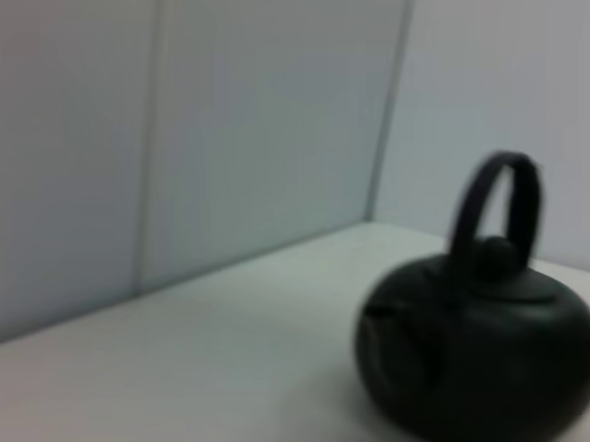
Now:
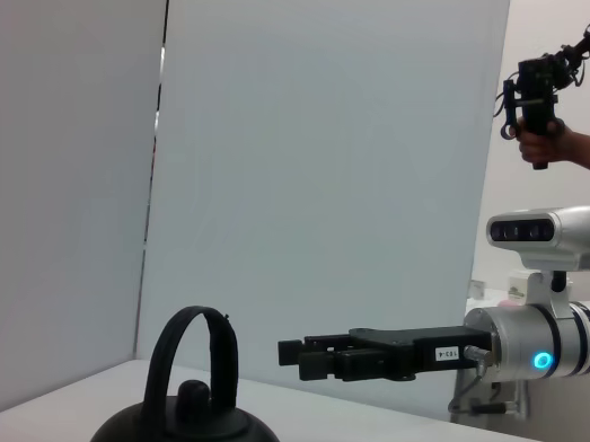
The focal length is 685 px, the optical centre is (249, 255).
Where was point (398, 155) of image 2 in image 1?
out of view
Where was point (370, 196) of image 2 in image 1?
out of view
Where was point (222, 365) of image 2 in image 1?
[520, 223]
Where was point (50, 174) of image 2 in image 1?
[306, 12]
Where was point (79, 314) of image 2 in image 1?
[322, 168]
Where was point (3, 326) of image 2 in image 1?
[256, 174]
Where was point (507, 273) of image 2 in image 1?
out of view
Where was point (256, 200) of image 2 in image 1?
[528, 45]
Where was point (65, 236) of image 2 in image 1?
[316, 83]
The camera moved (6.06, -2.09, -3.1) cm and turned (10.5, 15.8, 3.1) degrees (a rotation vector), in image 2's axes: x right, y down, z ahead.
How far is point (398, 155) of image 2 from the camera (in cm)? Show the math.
Same point in image 1: out of view, so can't triangulate
Depth ≈ 77.0 cm
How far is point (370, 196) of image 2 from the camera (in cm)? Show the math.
Same point in image 1: out of view, so can't triangulate
Depth ≈ 78.4 cm
